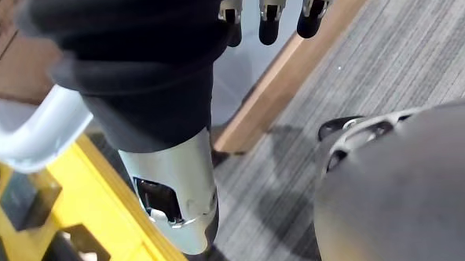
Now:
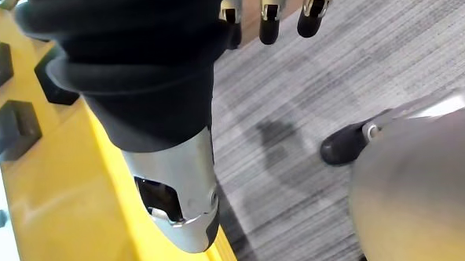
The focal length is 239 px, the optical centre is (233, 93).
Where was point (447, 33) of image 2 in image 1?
[460, 80]
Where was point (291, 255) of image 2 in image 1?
out of view
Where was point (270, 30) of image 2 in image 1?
on the gripper
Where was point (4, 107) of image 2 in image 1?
out of view
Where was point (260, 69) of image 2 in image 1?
[282, 170]
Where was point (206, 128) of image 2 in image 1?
on the gripper
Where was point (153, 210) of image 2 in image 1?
on the gripper
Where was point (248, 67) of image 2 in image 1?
[269, 171]
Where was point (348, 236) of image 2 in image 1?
out of view
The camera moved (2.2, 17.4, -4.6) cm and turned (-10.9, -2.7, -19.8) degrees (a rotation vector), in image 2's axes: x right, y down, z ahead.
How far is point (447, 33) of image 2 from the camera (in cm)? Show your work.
Match in image 1: (460, 80)
Lens distortion: small
With the camera's turn undone = (460, 80) rotated by (10.9, 2.7, 19.8) degrees = (480, 117)
Disparity in y = 117 - 33 = 84 px
Pixels from centre = 117 - 93 = 24 px
Depth = (focal length * move down - pixels from centre * move ahead) / disparity = (239 * 17.4 - 24 * (-4.6)) / 84 = (4158.6 - (-110.4)) / 84 = 4269 / 84 = 50.8 cm
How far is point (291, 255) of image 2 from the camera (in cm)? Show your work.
Match in image 1: out of view, so can't triangulate
Depth by eye ≈ 54.3 cm
